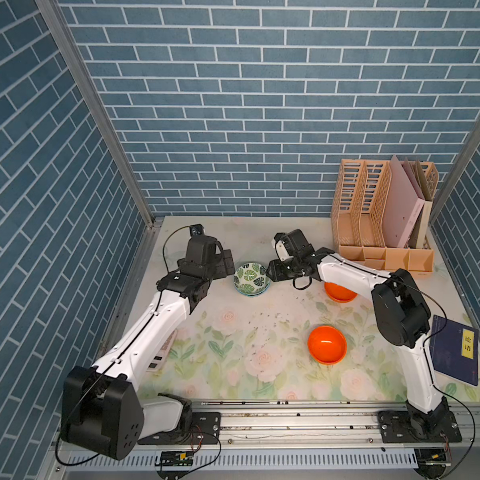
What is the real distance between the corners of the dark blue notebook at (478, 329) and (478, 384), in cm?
16.8
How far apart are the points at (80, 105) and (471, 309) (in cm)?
139.8
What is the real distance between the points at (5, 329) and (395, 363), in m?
0.95
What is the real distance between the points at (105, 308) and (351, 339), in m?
0.80
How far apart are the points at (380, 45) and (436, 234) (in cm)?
78.4
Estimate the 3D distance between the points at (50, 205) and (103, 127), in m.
0.34
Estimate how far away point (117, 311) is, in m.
1.02
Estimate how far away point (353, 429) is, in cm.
76.6
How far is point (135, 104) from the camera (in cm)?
90.2
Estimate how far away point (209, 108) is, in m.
0.91
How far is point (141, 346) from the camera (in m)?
0.46
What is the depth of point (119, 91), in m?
0.88
